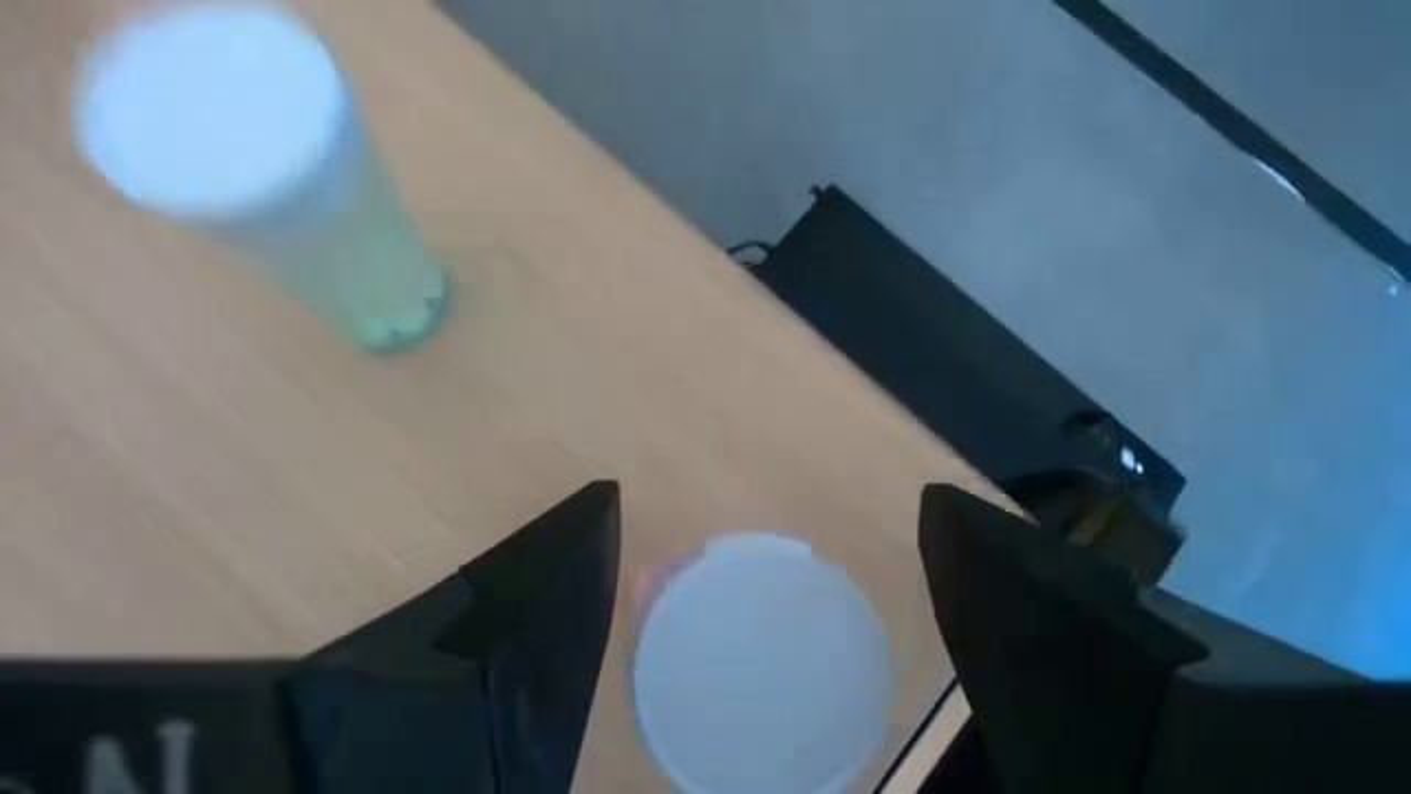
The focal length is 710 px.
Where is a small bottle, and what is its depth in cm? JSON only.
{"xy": [223, 135], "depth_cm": 7.3}
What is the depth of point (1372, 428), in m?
0.702
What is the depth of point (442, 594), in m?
0.068
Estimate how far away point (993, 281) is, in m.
0.697
